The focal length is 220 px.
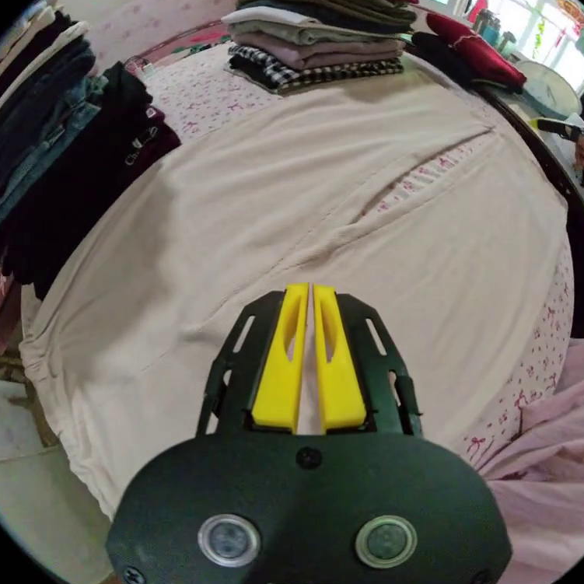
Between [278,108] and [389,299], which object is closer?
[389,299]

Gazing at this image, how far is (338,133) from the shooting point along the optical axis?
312mm

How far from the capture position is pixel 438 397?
0.667 feet

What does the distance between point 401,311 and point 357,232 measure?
112mm

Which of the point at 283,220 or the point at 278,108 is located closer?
the point at 283,220

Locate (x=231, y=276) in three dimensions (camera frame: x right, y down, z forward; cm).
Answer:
(-7.4, -1.9, 26.2)

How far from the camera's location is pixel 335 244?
0.260m

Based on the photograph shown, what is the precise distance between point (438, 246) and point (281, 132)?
314 mm

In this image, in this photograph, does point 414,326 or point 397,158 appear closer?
point 414,326

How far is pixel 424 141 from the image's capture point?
29.8 cm

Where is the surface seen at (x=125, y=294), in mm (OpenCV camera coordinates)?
(-243, 4, 269)

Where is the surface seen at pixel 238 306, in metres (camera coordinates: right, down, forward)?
(-0.063, 0.017, 0.252)

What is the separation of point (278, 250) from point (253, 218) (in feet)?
0.201

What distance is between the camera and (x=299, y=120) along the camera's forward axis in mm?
328

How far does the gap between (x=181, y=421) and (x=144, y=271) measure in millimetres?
206

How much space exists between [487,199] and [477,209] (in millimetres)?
49

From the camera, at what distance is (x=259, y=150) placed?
0.313 metres

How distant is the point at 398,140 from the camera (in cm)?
30.1

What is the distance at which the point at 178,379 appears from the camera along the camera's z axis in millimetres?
234

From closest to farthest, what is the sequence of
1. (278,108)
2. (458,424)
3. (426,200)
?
(458,424), (426,200), (278,108)

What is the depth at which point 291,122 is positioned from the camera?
1.073 feet

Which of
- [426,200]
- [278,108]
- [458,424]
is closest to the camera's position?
[458,424]

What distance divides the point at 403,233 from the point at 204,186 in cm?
29.8
